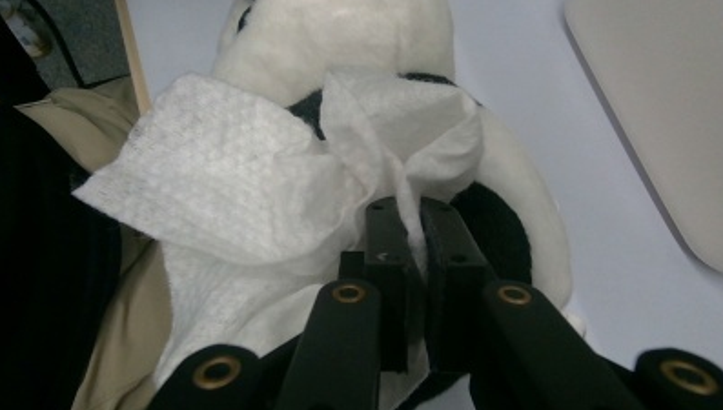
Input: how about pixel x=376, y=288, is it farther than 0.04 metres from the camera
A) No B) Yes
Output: B)
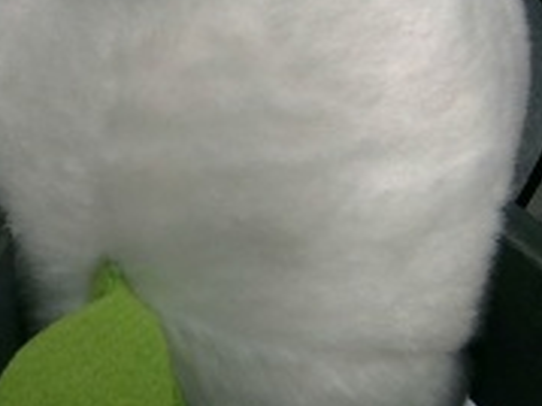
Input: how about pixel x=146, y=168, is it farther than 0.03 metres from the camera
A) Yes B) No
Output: A)
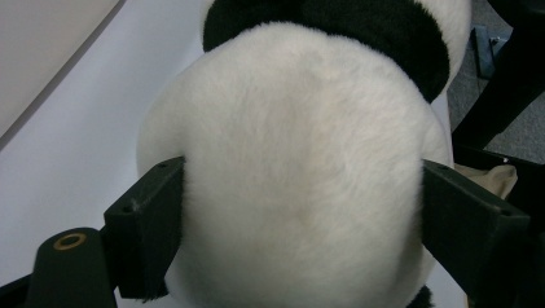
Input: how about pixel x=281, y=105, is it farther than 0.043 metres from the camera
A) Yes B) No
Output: A)
